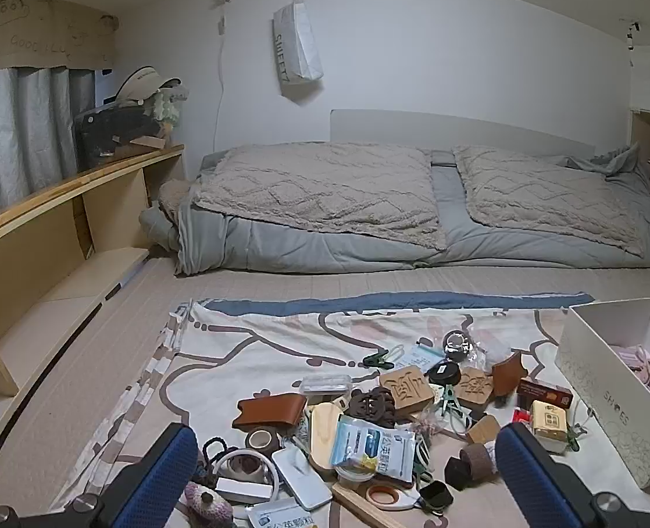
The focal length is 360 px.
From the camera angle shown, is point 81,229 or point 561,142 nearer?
point 81,229

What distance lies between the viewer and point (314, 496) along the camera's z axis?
328 millimetres

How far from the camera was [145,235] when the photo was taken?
1.019m

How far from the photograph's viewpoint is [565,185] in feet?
3.290

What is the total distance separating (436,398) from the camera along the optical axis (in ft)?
1.512

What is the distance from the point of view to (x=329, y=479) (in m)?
0.358

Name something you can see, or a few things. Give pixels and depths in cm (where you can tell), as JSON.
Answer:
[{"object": "wooden stick", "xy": [370, 511], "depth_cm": 30.0}, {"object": "brown leather pouch", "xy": [270, 410], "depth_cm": 43.1}, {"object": "wooden shelf", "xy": [27, 206]}]

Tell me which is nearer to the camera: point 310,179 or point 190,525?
point 190,525

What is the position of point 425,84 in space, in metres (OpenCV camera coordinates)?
(0.352, -0.678, 1.168)

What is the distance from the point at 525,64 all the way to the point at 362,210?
0.973 meters

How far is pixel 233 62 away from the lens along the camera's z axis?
3.721ft

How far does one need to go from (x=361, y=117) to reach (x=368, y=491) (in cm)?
118.4

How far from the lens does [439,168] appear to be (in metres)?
1.190

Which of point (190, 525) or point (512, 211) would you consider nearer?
point (190, 525)

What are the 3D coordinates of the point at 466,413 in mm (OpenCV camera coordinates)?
(197, 203, 437)

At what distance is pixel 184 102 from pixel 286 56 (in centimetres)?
42.0

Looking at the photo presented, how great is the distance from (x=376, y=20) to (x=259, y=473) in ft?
4.477

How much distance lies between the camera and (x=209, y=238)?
876 millimetres
